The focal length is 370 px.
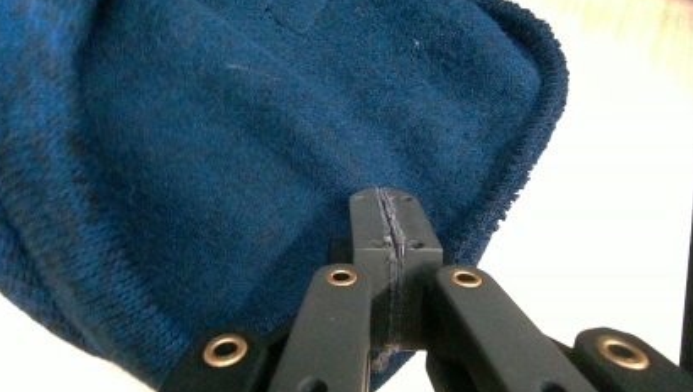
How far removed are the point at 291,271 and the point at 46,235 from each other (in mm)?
61

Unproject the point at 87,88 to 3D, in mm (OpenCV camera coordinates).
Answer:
(-79, -33, 111)

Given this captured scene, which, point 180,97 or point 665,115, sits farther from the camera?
point 665,115

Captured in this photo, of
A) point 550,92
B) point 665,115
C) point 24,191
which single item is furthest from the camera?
point 665,115

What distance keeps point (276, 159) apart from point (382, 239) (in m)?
0.047

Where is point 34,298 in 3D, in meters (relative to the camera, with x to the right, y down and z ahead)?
(-0.077, 0.025, 0.090)

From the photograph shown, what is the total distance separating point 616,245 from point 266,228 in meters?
0.133

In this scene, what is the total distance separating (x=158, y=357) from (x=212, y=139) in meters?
0.061

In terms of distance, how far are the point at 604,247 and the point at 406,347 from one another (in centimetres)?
10.4

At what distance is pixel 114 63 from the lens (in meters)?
0.116

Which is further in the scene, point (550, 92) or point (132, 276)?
point (550, 92)

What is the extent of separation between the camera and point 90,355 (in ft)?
0.308

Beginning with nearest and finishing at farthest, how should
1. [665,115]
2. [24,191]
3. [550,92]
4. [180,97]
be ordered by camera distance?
[24,191]
[180,97]
[550,92]
[665,115]

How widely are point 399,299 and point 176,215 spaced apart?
0.063 m

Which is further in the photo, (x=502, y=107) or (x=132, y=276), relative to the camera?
(x=502, y=107)

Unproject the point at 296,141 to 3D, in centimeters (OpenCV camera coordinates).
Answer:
(-1.5, -1.7, 11.3)

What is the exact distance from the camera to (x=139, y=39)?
119mm

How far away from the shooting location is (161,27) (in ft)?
0.392

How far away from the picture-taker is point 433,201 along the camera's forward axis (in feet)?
0.382

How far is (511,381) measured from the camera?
0.047 metres

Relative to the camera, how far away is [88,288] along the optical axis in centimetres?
8.9

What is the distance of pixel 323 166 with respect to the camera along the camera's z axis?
0.112 metres

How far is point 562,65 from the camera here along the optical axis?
0.148 meters
